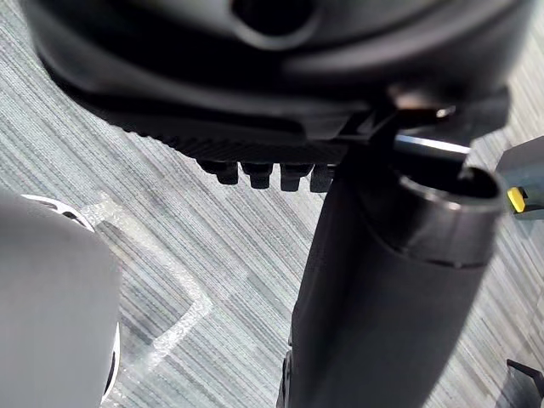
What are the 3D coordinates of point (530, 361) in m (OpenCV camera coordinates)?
(1.108, 0.651, 1.113)

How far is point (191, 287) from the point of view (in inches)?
23.10

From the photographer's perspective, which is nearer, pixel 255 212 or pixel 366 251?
pixel 366 251

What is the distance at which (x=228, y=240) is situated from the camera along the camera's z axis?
0.632 m

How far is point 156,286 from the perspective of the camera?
55.6cm

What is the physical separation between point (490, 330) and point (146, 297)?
1.253 m

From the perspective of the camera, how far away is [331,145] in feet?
0.174

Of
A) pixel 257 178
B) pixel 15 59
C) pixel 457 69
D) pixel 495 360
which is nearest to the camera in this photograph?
pixel 457 69

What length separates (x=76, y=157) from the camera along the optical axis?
19.84 inches

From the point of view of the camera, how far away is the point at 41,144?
482 mm

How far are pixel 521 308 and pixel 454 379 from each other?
55.4 centimetres

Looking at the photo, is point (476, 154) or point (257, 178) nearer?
point (257, 178)

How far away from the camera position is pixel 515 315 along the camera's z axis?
3.656 feet

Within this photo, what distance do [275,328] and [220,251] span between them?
0.819 feet

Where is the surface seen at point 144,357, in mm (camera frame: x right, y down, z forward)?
(-293, 295, 532)

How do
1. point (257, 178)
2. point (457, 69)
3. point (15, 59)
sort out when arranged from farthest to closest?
point (15, 59), point (257, 178), point (457, 69)

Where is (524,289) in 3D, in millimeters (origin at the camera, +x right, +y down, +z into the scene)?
(1127, 341, 1179)

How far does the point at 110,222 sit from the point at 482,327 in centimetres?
130.6

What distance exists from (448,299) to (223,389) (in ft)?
2.267

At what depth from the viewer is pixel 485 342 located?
997 mm

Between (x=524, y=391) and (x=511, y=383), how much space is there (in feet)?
0.199

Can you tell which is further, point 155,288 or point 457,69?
point 155,288

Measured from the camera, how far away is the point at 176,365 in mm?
556
